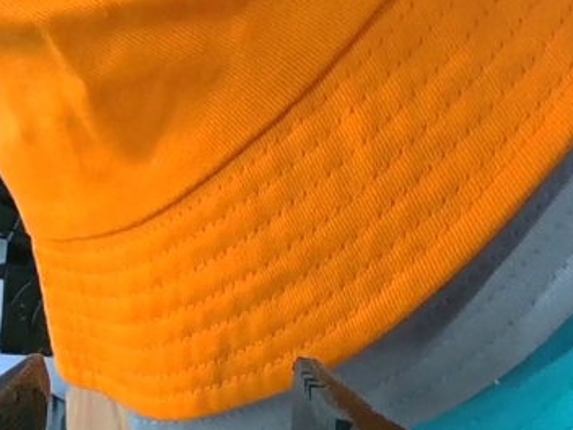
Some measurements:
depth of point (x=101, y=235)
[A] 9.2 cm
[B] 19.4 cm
B
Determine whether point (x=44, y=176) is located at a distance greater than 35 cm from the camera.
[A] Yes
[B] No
B
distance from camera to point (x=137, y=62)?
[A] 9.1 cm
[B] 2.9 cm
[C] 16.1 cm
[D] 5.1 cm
C
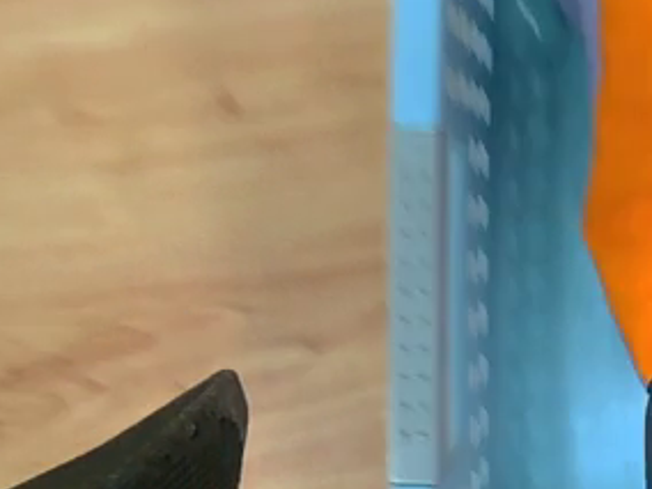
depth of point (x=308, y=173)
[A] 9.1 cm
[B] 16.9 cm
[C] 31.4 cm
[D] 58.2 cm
C
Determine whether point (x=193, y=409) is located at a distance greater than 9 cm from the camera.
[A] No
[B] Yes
B
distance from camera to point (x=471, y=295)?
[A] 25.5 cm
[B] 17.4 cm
A
